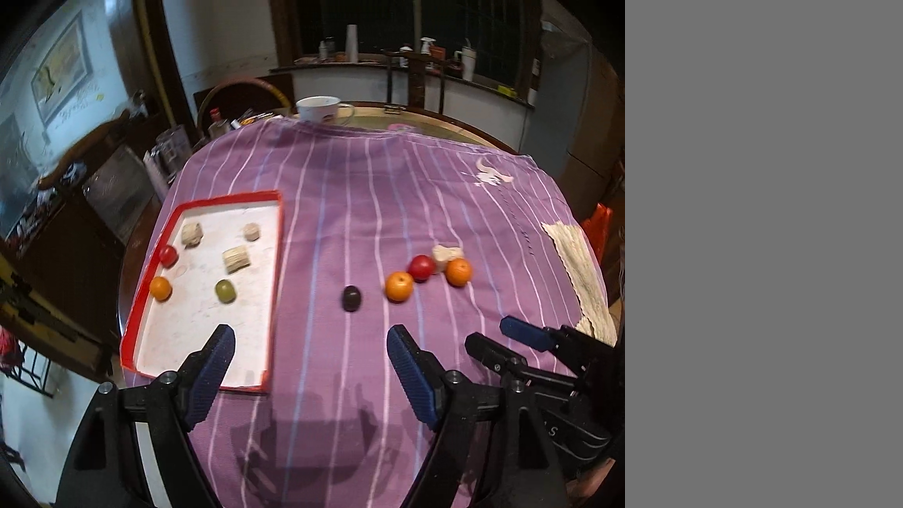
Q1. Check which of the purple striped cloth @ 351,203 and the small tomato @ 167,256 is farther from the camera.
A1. The purple striped cloth.

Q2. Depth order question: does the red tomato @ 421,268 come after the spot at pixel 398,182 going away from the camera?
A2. No.

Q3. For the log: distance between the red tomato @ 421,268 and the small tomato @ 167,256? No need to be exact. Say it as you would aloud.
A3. Thirty-six centimetres.

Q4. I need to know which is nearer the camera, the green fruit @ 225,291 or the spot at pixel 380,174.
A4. The green fruit @ 225,291.

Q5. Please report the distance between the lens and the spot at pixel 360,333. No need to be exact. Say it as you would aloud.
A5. Twenty-five centimetres.

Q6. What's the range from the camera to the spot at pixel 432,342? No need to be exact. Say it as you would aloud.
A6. Twenty-four centimetres.

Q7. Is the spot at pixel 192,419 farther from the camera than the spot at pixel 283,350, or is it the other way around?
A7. The spot at pixel 283,350.

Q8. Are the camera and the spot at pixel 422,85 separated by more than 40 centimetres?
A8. Yes.

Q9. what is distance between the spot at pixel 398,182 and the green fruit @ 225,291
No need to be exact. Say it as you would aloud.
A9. Thirty-five centimetres.

